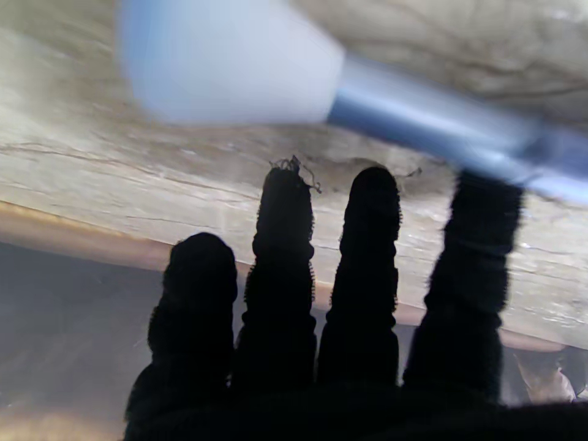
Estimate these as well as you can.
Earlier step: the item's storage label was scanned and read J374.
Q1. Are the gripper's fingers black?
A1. Yes, they are black.

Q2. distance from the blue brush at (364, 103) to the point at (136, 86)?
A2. 6.7 centimetres

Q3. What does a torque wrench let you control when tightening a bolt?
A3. The amount of torque applied

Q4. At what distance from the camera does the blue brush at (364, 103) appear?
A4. 7.4 centimetres

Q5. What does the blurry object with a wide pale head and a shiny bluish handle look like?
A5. A makeup brush

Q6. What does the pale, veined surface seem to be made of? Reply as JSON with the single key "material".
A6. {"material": "stone or marble-look material"}

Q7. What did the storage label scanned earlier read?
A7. J374

